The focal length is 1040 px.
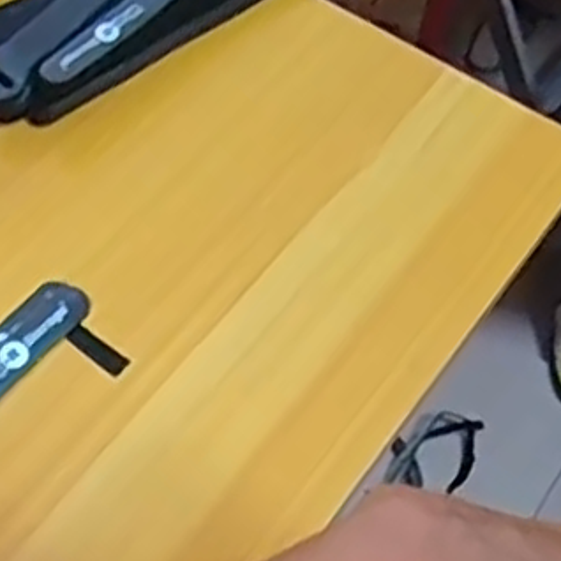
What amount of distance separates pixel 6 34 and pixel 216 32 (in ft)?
0.38

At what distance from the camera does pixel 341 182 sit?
522 mm

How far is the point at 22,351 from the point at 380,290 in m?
0.17

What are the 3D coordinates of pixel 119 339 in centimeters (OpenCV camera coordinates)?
(-7.5, 2.7, 48.4)

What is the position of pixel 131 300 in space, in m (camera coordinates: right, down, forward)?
(-0.070, 0.009, 0.492)

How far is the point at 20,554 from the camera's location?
432 millimetres

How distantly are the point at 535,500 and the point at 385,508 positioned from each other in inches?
30.05

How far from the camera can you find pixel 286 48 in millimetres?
565

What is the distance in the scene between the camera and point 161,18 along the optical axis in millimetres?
557

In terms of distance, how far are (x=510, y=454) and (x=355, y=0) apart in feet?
1.52

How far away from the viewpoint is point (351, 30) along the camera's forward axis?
58.1cm

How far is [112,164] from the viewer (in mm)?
535

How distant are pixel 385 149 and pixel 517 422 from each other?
53.7 cm

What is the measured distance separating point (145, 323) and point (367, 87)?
181 millimetres

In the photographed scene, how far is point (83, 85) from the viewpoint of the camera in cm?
53.0

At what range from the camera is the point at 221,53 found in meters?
0.56

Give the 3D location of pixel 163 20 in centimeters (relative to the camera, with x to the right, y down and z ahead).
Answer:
(-6.4, -14.2, 55.9)

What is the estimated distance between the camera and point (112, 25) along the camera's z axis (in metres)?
0.54
